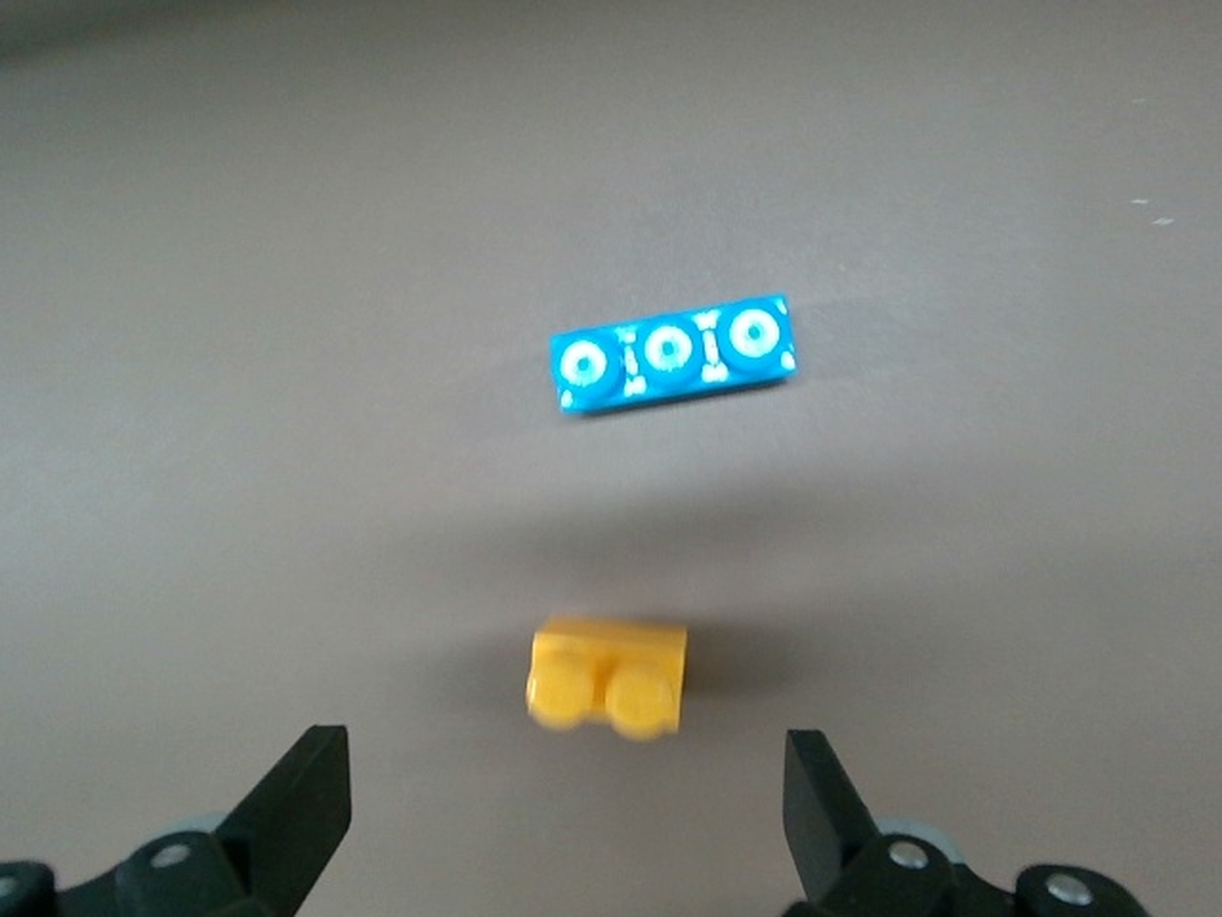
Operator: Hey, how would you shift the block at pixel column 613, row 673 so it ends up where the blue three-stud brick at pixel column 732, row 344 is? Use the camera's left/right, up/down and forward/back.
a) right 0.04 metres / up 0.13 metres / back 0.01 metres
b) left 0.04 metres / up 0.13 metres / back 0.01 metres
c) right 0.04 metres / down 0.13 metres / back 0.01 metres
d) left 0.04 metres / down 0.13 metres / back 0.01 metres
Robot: a)
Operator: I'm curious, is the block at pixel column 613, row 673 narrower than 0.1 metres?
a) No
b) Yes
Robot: b)
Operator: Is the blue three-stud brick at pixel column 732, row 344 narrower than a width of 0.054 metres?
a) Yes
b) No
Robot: a)
